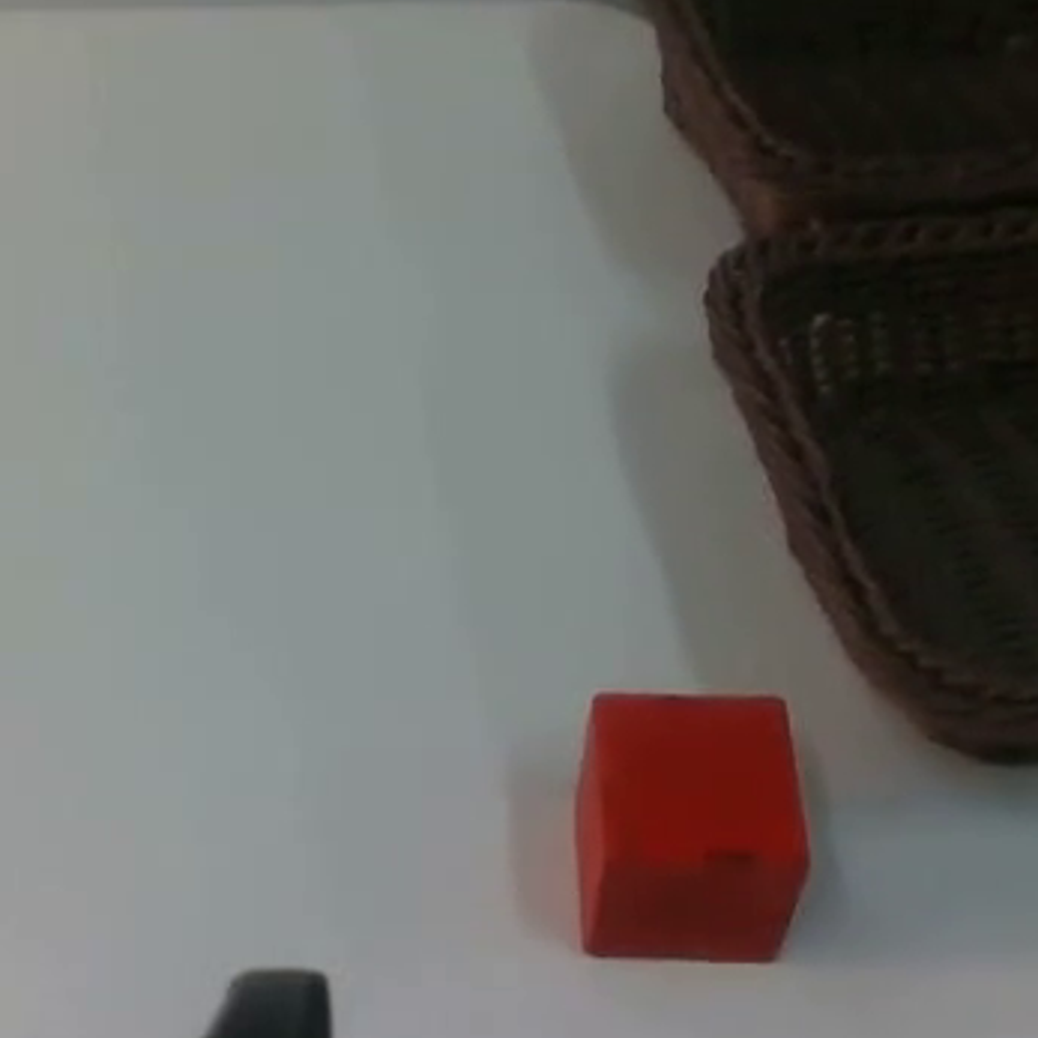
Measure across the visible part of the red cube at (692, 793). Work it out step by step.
Actual span ~ 6.6 cm
Edge pixels: (692, 695), (692, 958)
Span in pixels = 958 - 695 = 263 px
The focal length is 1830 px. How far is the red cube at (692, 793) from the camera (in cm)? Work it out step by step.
Depth = focal length * actual span / span in pixels = 1830 * 6.6 / 263 = 45.9 cm
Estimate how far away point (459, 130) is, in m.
0.705
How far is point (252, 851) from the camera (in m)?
0.485
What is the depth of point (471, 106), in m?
0.716
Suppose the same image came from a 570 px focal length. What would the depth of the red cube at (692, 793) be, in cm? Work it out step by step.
Depth = focal length * actual span / span in pixels = 570 * 6.6 / 263 = 14.3 cm
